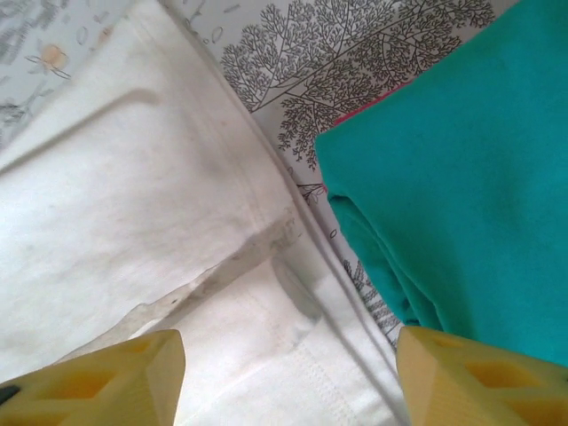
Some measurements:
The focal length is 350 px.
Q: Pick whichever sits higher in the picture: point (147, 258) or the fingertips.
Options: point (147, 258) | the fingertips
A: point (147, 258)
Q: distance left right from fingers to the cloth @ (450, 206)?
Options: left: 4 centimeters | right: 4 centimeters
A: right: 4 centimeters
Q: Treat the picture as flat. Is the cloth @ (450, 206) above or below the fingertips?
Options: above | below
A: above
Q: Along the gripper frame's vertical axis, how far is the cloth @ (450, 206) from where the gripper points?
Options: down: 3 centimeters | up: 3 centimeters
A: up: 3 centimeters
